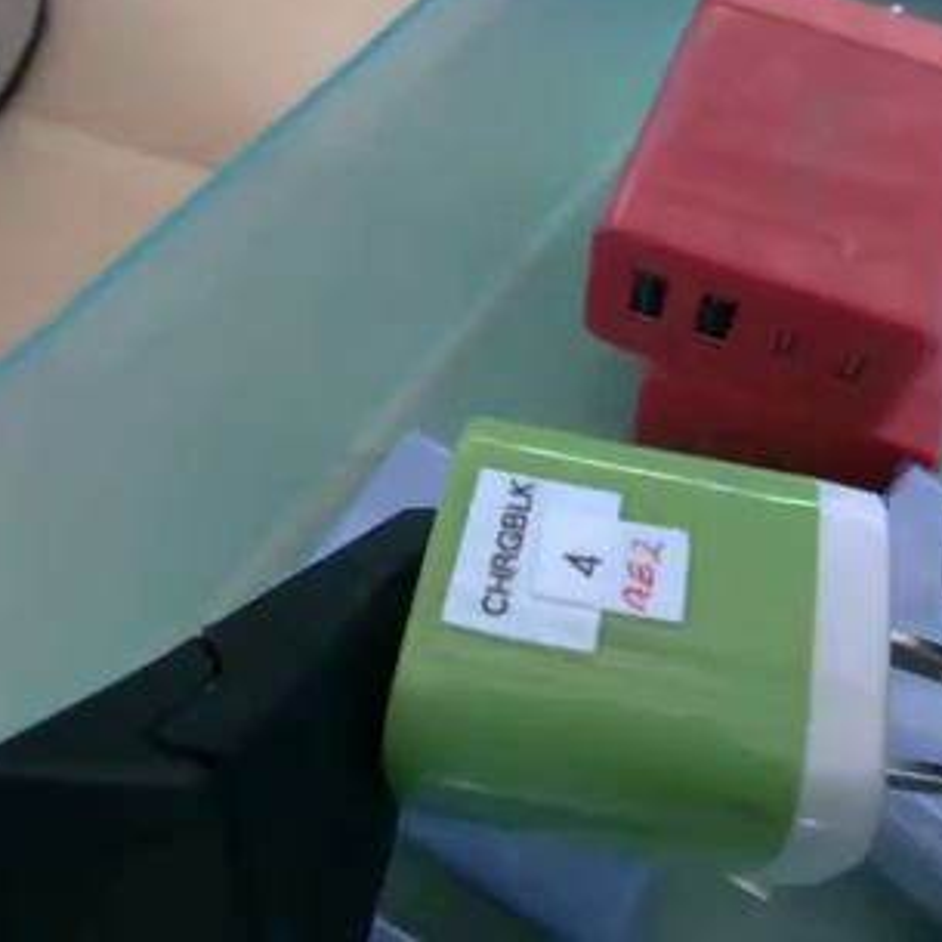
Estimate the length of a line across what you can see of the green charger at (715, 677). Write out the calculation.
Actual size: about 3.3 cm
Opposite edges: (677, 864), (758, 471)
Size in the image = sqrt((758 - 677)^2 + (864 - 471)^2) = 401 px
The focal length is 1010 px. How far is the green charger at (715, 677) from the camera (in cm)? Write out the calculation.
Depth = focal length * actual size / size in the image = 1010 * 3.3 / 401 = 8.3 cm
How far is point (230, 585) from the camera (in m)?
0.155
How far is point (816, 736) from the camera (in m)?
0.077
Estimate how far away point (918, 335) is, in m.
0.123
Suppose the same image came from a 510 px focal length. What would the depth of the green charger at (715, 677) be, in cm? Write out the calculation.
Depth = focal length * actual size / size in the image = 510 * 3.3 / 401 = 4.2 cm
